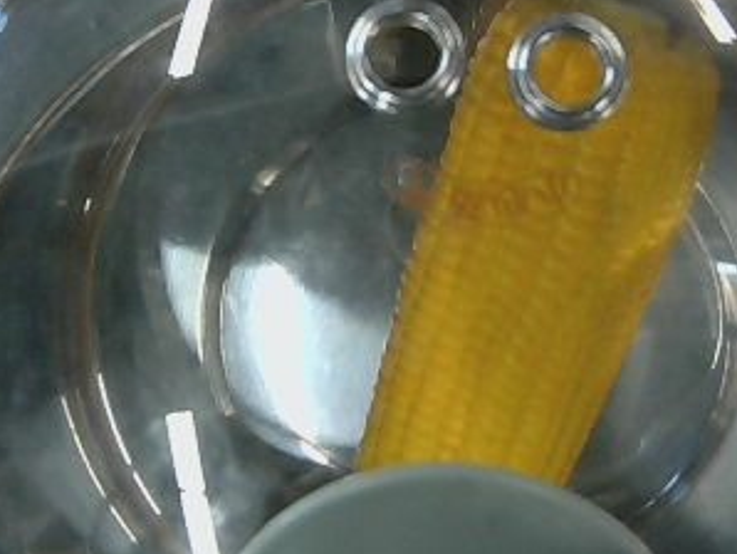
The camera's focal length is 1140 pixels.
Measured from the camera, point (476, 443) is 247 millimeters away.
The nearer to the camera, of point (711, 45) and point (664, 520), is point (711, 45).
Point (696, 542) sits 268 millimeters from the camera.
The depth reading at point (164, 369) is 258 millimeters.
